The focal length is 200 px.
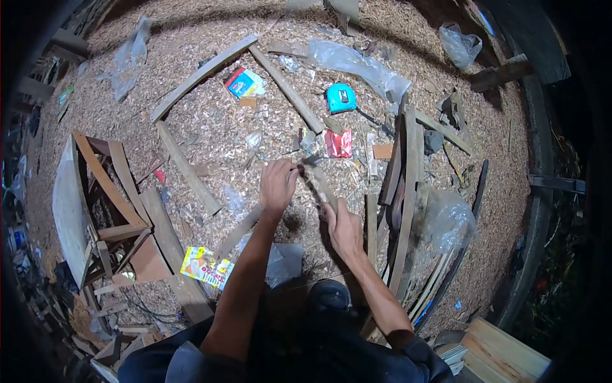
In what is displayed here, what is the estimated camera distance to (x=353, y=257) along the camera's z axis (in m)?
0.371

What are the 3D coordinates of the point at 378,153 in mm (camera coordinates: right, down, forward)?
(207, -103, 491)

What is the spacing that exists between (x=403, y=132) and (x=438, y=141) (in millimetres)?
126

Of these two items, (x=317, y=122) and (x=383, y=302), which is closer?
(x=383, y=302)

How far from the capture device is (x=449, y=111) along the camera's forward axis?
1.547 feet

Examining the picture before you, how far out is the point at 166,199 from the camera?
454 millimetres

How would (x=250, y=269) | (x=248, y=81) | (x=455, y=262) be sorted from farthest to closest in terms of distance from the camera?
(x=455, y=262)
(x=248, y=81)
(x=250, y=269)

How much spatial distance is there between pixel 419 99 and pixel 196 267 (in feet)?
2.740

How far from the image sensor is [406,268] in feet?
1.495

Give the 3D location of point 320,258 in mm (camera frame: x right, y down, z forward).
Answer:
(51, 177, 507)

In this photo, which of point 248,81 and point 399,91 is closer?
point 248,81

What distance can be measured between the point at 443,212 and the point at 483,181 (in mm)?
478

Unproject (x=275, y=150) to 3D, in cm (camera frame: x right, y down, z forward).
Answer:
(-6.2, -9.9, 46.5)

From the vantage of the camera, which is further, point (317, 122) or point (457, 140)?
point (457, 140)

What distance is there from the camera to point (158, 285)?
460mm

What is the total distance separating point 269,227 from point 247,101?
1.042ft

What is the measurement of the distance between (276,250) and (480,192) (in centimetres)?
78.4

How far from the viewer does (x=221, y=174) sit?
453 mm

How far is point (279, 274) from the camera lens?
492 mm

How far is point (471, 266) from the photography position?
1.958 ft

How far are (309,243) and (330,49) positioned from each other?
546 mm

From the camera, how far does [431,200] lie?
1.609ft

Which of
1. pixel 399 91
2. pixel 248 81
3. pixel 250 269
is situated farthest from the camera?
pixel 399 91
